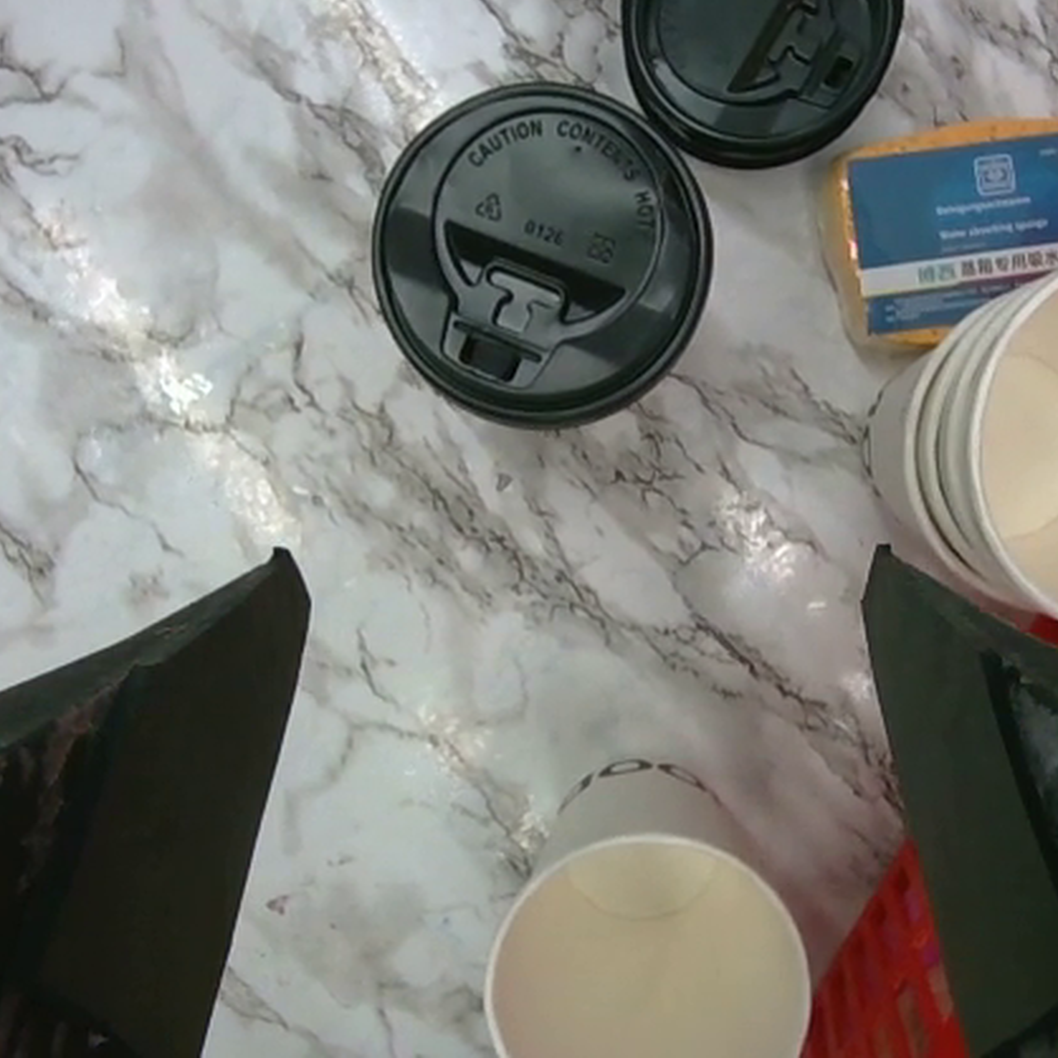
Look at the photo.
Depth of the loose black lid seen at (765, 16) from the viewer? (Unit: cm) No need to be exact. I'd say 34 centimeters.
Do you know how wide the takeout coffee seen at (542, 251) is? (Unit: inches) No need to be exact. It measures about 3 inches.
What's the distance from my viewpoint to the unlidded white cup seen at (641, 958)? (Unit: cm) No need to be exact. I'd estimate 35 centimeters.
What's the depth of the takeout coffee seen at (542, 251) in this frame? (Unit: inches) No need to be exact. Close to 10 inches.
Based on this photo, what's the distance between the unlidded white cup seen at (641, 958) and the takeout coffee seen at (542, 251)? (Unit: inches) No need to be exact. ~10 inches
